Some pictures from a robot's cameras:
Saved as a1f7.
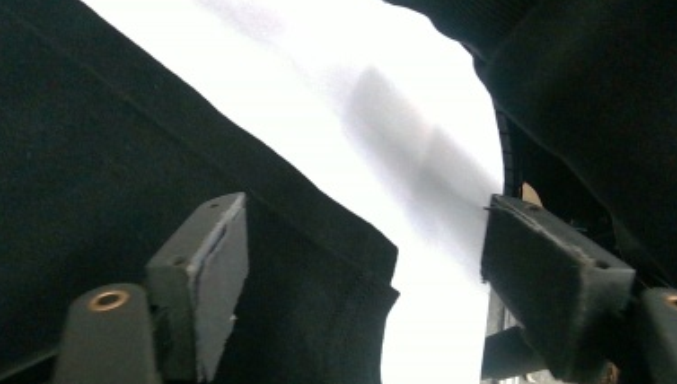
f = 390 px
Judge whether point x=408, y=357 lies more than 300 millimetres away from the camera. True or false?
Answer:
false
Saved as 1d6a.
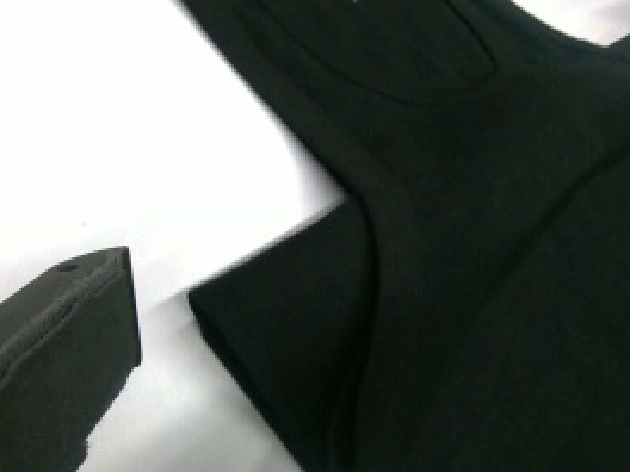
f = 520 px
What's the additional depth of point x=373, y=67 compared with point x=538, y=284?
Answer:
40 millimetres
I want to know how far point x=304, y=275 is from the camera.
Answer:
175 millimetres
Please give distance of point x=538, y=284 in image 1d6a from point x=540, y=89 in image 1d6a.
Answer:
131 millimetres
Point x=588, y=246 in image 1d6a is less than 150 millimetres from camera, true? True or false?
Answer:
false
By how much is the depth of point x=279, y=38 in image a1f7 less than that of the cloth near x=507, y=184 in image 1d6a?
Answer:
32 millimetres
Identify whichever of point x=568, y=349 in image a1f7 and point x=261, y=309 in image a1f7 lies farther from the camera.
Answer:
point x=261, y=309 in image a1f7
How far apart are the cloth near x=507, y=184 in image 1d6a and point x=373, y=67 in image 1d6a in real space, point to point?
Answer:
85 millimetres
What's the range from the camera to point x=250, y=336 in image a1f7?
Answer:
130 millimetres
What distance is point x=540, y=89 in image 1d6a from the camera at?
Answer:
284 millimetres
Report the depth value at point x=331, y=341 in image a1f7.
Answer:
148 millimetres
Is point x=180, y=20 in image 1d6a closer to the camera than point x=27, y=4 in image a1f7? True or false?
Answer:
false
